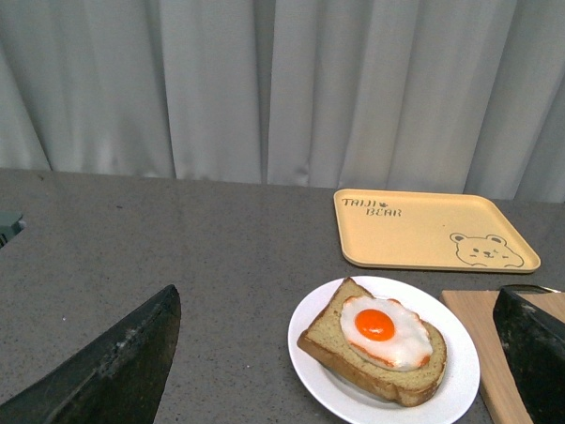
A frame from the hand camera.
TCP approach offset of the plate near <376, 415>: 13 centimetres
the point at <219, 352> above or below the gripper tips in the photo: below
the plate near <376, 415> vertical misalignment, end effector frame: 24 centimetres down
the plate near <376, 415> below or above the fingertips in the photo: below
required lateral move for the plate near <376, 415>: right
